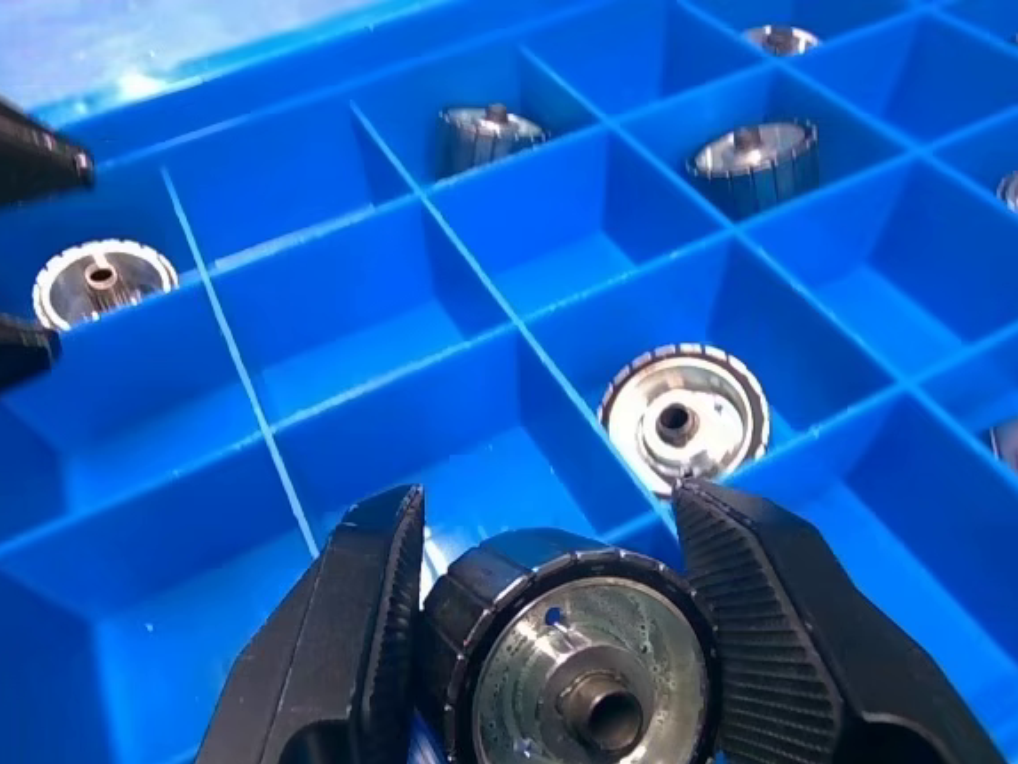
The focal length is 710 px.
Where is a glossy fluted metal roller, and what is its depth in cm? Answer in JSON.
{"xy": [571, 670], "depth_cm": 7.4}
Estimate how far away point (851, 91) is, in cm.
21.4
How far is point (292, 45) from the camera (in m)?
0.184
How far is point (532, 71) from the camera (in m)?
0.212
